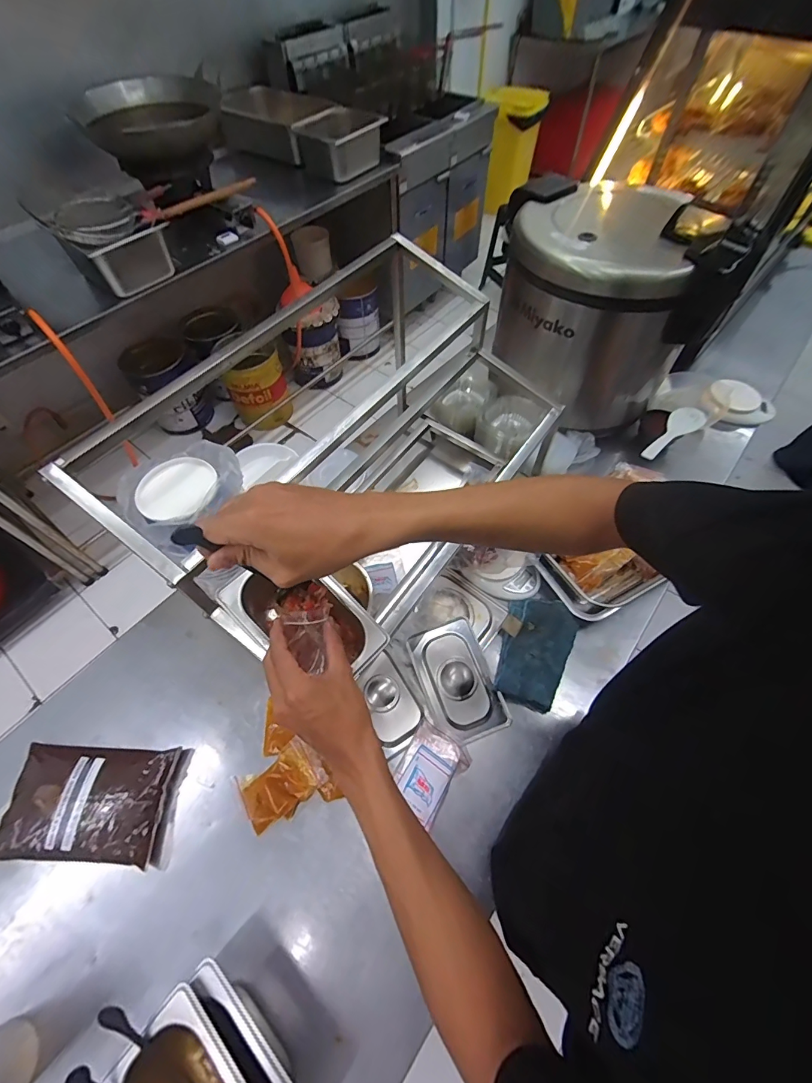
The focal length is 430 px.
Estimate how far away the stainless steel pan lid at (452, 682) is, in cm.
67.7
